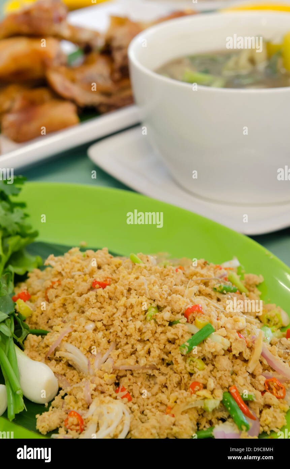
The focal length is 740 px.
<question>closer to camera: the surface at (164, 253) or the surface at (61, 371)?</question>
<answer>The surface at (61, 371).</answer>
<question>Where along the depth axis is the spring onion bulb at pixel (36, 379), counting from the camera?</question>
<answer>Around 13.5 inches.</answer>
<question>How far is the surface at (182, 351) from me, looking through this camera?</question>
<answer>Around 13.2 inches.</answer>
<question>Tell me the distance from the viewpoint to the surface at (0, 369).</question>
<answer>Around 14.1 inches.</answer>
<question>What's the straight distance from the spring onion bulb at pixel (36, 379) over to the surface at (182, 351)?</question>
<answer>Around 2.7 inches.</answer>
